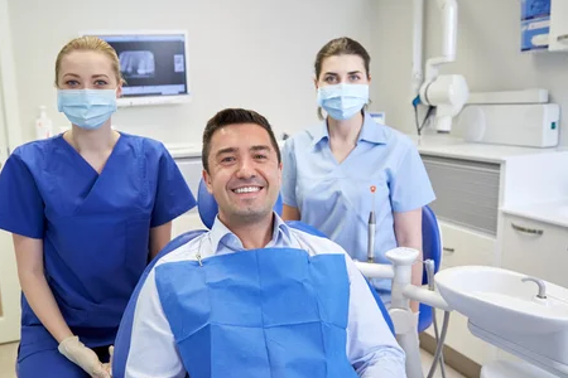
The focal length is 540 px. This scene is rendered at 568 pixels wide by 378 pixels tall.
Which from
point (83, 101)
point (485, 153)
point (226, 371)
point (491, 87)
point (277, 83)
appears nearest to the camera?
point (226, 371)

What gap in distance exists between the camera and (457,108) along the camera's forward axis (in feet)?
8.95

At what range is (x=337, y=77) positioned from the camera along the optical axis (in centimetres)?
167

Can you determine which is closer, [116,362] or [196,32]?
[116,362]

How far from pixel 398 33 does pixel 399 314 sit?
2527 millimetres

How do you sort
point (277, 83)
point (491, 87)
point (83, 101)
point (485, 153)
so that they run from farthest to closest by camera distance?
point (277, 83) > point (491, 87) > point (485, 153) > point (83, 101)

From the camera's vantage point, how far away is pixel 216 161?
122 centimetres

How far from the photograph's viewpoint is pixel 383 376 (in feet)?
3.78

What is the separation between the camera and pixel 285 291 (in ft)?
3.85

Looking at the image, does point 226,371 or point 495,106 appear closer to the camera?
point 226,371

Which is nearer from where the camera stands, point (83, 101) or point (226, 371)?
point (226, 371)

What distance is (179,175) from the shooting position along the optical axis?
1587 millimetres

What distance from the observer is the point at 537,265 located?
6.81 feet

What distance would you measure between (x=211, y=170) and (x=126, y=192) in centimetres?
36

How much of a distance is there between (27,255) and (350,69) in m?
1.07

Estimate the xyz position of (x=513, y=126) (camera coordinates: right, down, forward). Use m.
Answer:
(1.06, -0.29, 2.56)

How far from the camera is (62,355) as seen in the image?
1.38 meters

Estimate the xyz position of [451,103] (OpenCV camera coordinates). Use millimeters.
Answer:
(823, -420, 2706)

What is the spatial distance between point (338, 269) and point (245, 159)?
328 mm

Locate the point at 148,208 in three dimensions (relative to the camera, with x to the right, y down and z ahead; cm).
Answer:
(-38, 6, 152)

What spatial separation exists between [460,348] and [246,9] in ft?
7.25

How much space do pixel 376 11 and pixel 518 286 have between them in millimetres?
2723

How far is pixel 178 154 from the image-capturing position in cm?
269
